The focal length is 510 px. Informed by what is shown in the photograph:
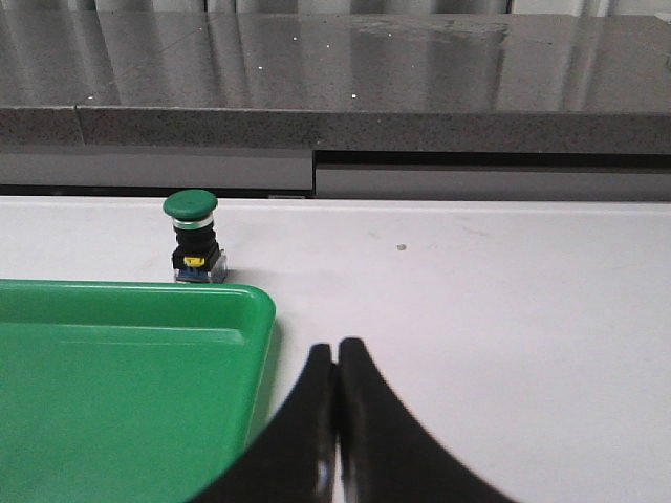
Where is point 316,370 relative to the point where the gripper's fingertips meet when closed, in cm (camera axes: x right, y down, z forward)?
(-0.6, -0.7, -1.9)

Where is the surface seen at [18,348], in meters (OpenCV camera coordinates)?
(-0.213, 0.074, 0.353)

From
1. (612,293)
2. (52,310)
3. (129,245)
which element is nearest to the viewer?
(52,310)

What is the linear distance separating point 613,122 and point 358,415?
0.496 metres

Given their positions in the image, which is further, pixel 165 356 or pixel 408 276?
pixel 408 276

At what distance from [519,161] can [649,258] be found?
5.84 inches

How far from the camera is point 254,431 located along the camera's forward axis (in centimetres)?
28.7

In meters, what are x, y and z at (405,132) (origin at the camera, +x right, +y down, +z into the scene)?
(0.070, -0.102, 0.496)

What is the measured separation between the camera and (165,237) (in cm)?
48.1

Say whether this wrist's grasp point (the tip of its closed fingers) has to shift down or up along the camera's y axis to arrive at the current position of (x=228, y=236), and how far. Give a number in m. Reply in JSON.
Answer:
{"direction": "up", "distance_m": 0.035}

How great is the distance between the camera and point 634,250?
1.516 ft

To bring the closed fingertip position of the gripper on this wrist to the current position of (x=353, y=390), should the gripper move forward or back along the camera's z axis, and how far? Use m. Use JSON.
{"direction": "back", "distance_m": 0.027}

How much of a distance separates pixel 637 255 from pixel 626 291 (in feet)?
0.207

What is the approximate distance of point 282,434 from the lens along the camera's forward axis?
0.252 ft

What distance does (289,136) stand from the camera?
1.649 feet

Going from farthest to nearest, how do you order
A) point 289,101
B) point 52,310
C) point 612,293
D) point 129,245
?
point 289,101 > point 129,245 > point 612,293 > point 52,310

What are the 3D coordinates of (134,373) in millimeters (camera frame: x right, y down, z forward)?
(-127, 86, 334)

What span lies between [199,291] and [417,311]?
0.528 feet

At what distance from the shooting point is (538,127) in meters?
0.489

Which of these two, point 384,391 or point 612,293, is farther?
point 612,293

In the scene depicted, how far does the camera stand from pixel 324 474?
67mm

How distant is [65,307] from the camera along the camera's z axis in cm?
37.2

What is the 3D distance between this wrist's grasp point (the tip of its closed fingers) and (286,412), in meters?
0.035

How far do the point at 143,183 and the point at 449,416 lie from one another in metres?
0.400

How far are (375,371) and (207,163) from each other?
0.476 meters

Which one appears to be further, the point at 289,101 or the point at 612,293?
the point at 289,101

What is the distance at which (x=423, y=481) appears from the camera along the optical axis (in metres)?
0.064
